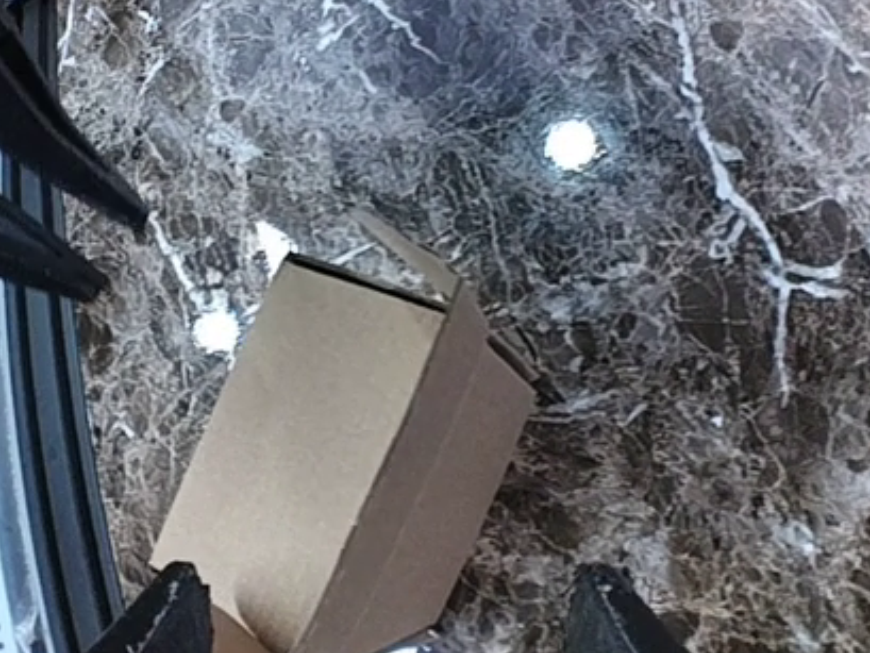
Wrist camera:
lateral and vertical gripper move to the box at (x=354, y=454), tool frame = 0.010 metres left and 0.045 metres down.
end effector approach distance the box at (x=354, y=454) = 0.079 metres.
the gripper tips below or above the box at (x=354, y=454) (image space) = Below.
